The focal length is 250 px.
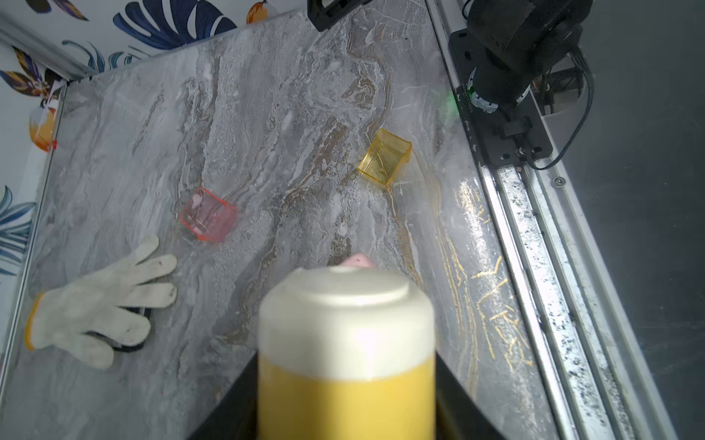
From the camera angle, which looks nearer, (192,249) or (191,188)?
(192,249)

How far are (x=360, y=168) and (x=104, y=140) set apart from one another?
468mm

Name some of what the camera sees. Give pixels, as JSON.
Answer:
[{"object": "sharpener", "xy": [358, 261]}]

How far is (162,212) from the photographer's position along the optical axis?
1.236 feet

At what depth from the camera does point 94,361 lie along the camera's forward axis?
0.296 metres

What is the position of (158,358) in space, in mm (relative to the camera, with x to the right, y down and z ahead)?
(-247, 185, 322)

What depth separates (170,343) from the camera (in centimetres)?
32.5

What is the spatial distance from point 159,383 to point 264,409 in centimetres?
37.0

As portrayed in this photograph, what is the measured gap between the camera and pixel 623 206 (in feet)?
0.876

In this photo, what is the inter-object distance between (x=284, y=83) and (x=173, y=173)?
22.2cm

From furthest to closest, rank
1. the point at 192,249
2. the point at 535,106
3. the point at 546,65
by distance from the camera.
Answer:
the point at 192,249 > the point at 535,106 > the point at 546,65

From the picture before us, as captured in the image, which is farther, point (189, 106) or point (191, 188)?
point (189, 106)

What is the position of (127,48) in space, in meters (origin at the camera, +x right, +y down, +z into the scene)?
(-0.463, -0.316, 0.518)

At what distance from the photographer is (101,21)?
467 mm

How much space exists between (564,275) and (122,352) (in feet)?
1.823

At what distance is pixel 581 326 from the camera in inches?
9.89

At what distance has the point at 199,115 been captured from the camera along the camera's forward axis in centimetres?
41.0

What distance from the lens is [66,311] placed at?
316 mm
